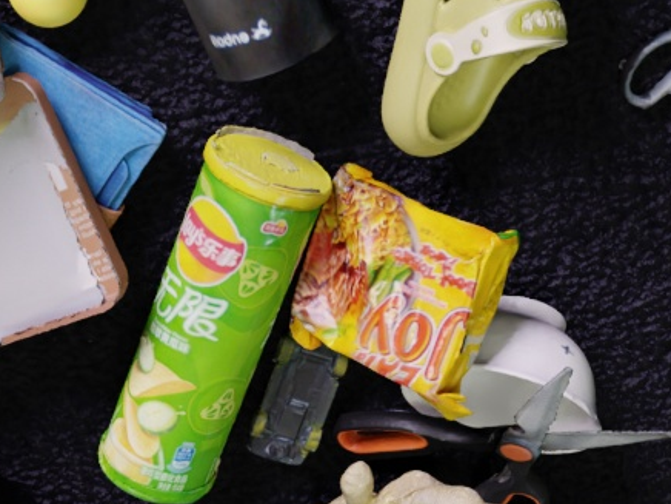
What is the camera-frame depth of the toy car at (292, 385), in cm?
84.4
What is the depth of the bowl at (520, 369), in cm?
82.3
